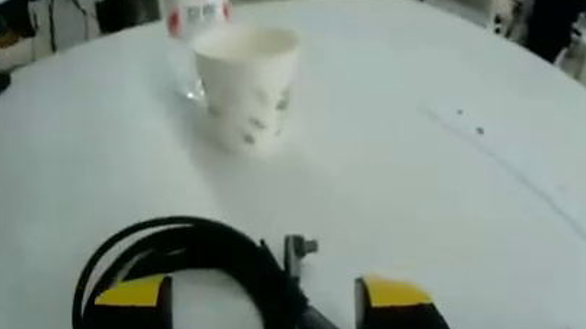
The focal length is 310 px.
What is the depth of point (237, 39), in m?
0.212
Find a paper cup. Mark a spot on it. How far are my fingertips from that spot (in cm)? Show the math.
Where the fingertips would meet: pixel (286, 271), depth ≈ 12.8 cm
Paper cup: pixel (247, 63), depth ≈ 17.2 cm
Ahead = object depth - fingertip depth = 17.2 - 12.8 = 4.4 cm
Right of the fingertips ≈ -1.9 cm
Down from the fingertips ≈ -10.4 cm
Distance = √(ahead² + right² + down²) = √(4.4² + (-1.9)² + (-10.4)²) = 11.5 cm
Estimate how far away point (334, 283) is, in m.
0.144
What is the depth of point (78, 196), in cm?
18.8
